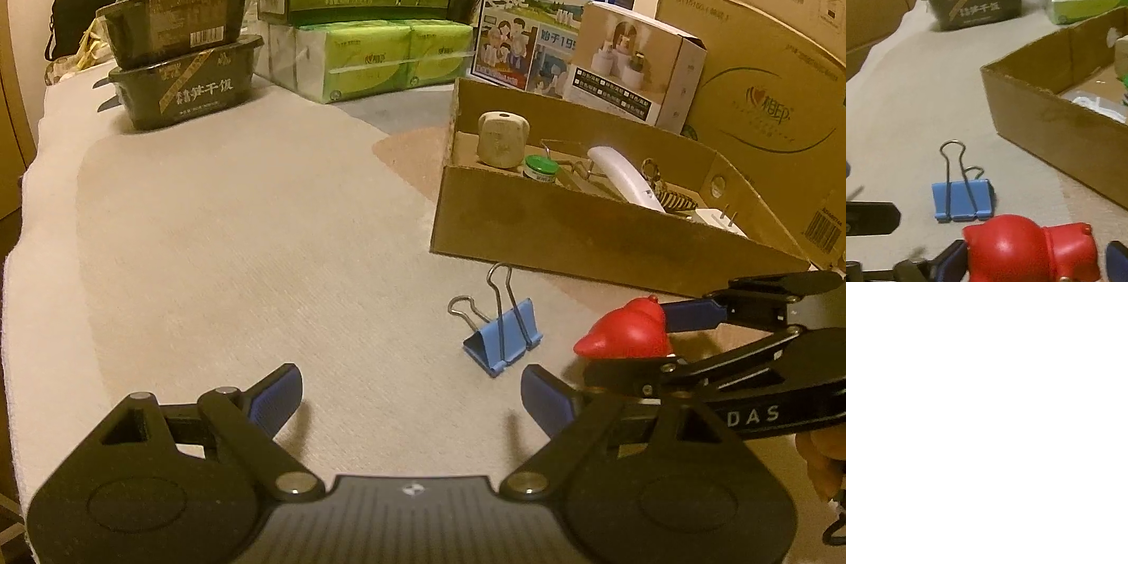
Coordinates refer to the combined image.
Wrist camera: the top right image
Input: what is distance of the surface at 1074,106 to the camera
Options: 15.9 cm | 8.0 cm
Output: 15.9 cm
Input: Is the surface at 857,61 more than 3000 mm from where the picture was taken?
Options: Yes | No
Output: No
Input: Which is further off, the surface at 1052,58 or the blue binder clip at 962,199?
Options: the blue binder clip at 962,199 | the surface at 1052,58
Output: the surface at 1052,58
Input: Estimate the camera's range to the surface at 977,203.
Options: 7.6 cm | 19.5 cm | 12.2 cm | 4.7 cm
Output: 19.5 cm
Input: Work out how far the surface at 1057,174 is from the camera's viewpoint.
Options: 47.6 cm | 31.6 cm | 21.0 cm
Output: 21.0 cm
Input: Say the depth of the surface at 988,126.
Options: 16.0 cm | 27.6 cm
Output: 27.6 cm
